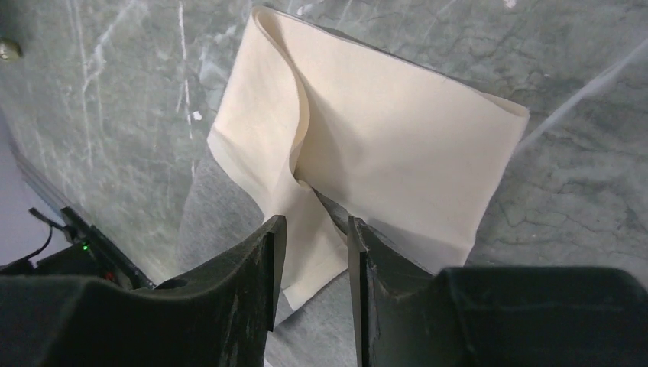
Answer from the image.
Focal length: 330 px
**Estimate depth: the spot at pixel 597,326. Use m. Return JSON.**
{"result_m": 0.031}

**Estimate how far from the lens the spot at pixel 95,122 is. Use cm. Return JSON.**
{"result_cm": 31.4}

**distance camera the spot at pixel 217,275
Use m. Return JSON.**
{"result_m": 0.083}

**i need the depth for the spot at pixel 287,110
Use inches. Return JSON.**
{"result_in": 6.2}

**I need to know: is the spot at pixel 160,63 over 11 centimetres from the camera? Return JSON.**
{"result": true}

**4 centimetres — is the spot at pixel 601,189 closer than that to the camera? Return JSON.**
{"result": false}

